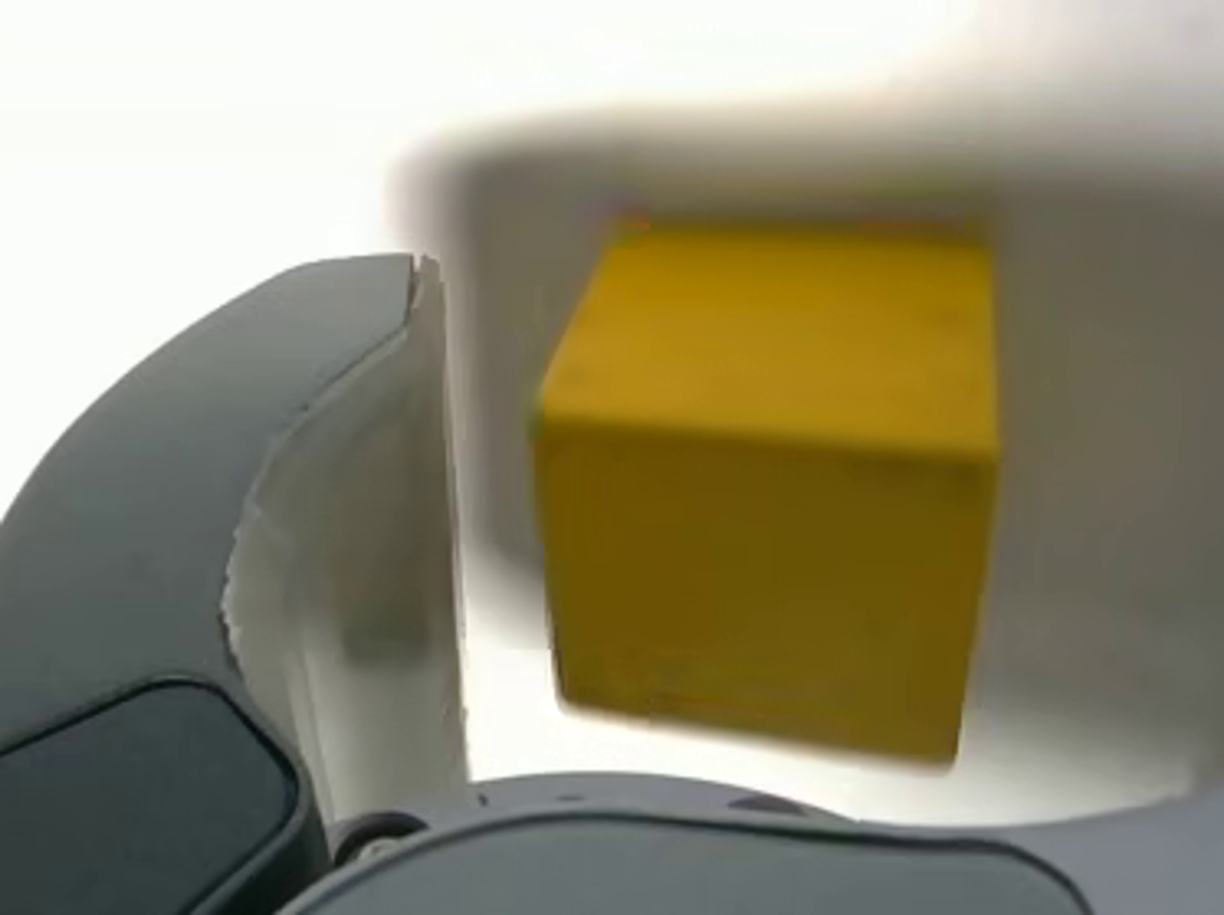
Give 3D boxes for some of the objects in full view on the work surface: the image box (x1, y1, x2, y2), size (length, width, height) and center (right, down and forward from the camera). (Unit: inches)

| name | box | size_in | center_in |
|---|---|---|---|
| yellow cube | [535, 226, 998, 761] | [1.6, 1.5, 1.5] | [0.7, 0.0, 5.6] |

